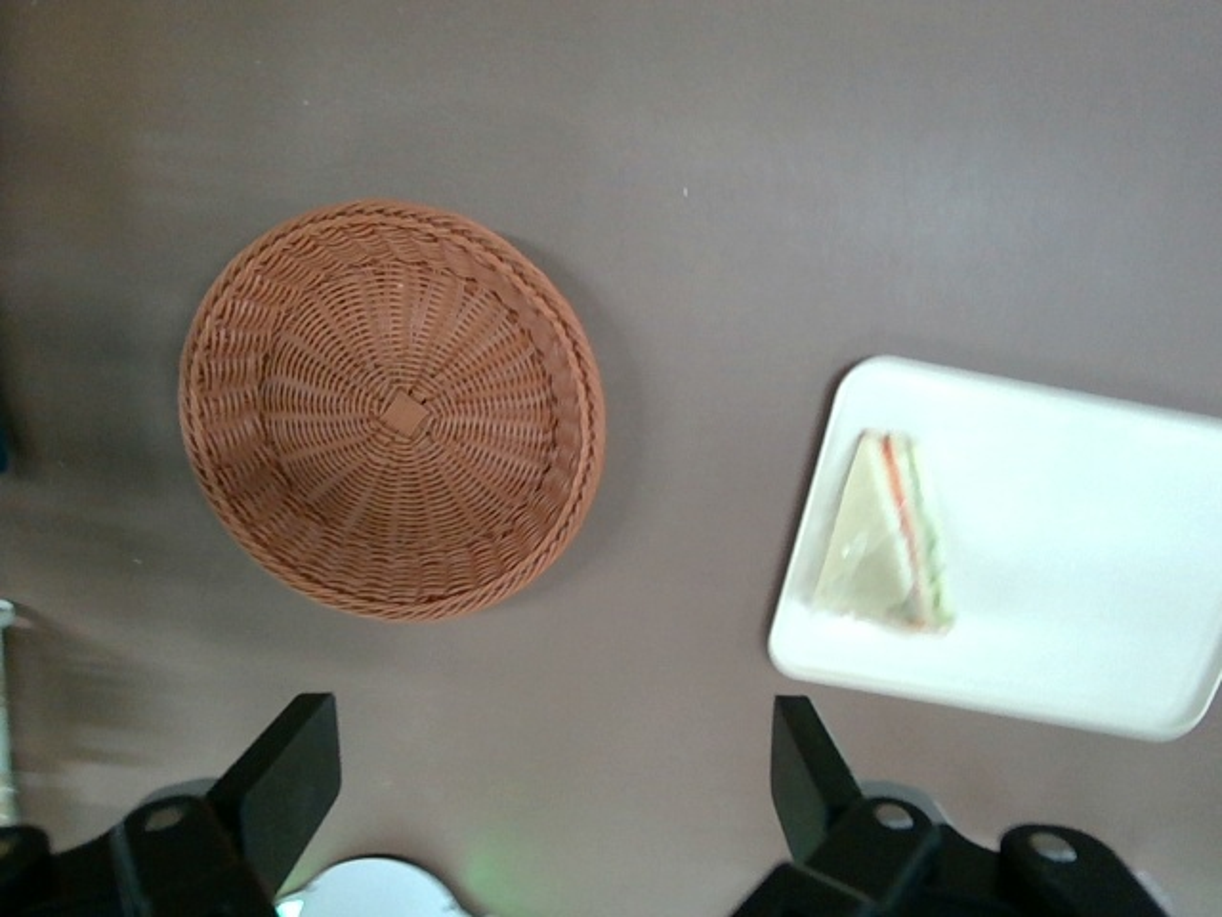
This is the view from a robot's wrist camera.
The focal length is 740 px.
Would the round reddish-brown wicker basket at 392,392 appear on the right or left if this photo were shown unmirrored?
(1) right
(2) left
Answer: 2
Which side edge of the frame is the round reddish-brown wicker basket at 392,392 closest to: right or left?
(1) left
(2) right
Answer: 1
